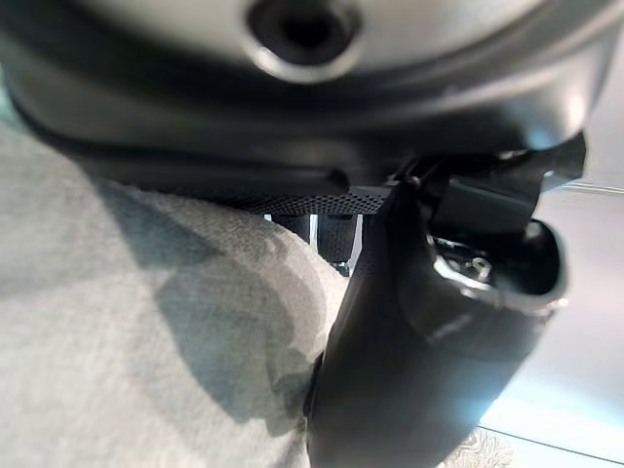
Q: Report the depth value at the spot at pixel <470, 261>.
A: 2.5 inches.
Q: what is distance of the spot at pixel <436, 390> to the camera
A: 2.7 inches.
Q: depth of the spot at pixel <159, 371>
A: 2.9 inches.
